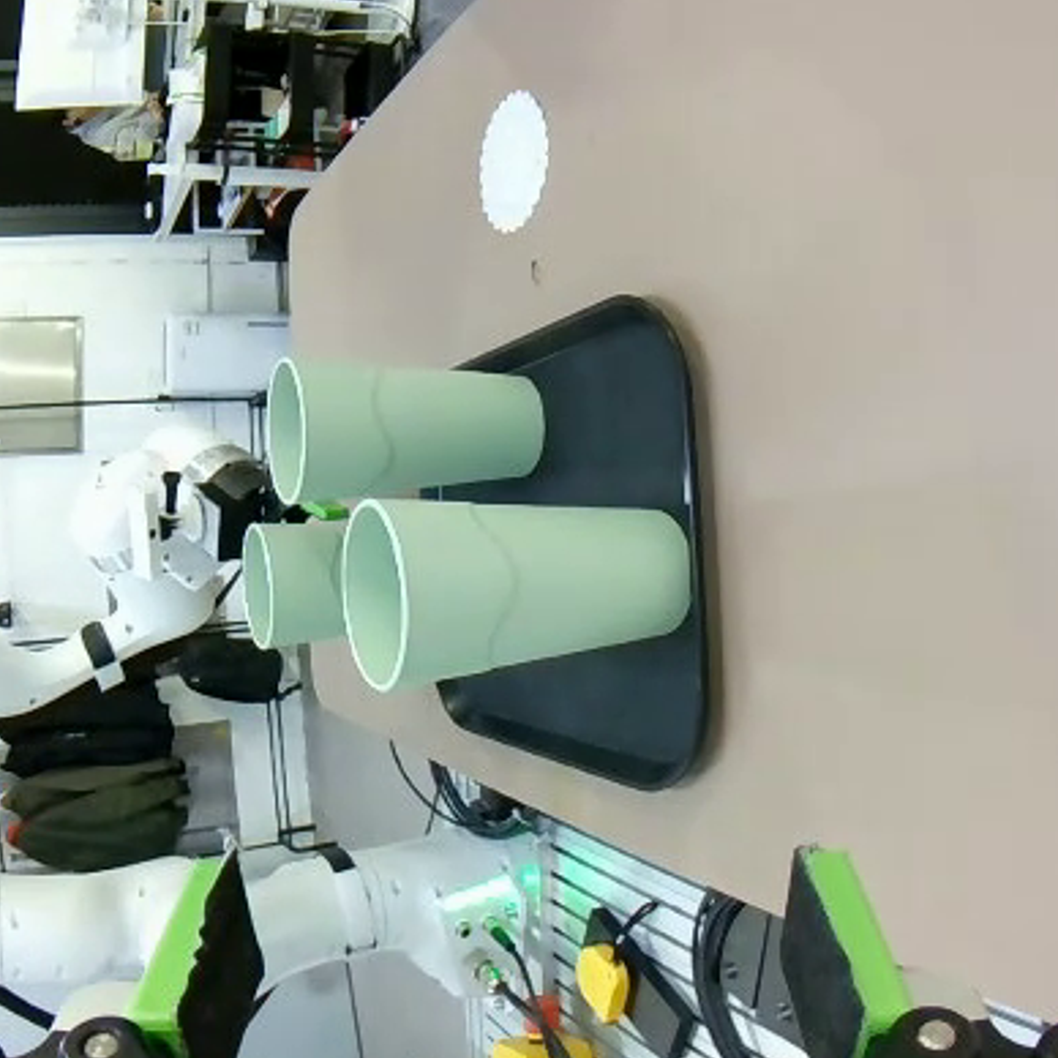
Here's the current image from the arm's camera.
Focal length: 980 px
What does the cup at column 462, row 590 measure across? 2.8 inches
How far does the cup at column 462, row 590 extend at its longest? 6.7 inches
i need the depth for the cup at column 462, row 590 16.4 inches
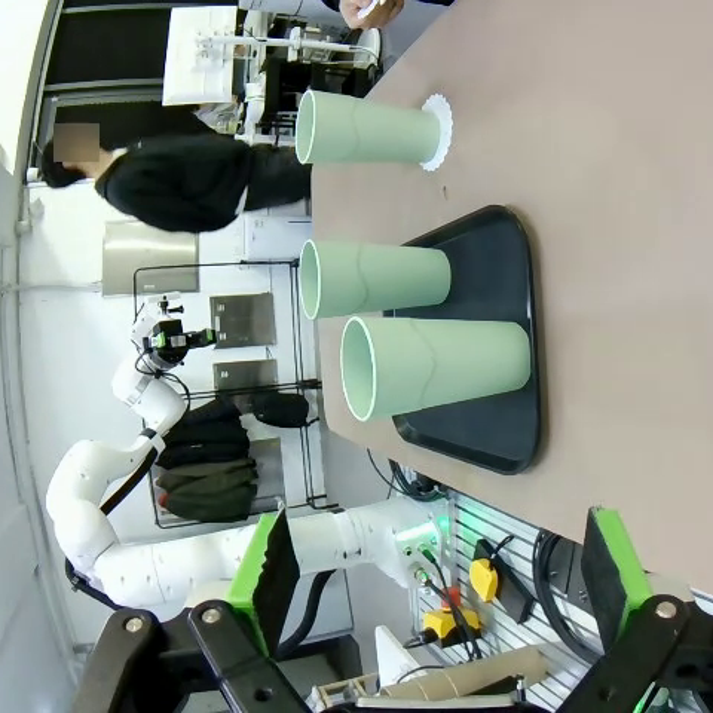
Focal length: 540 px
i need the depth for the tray 21.9 inches
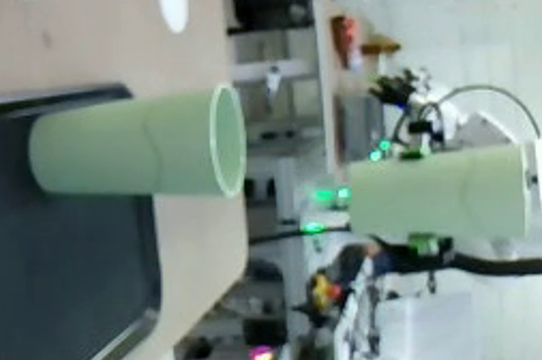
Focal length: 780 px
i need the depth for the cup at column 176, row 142 22.4 inches
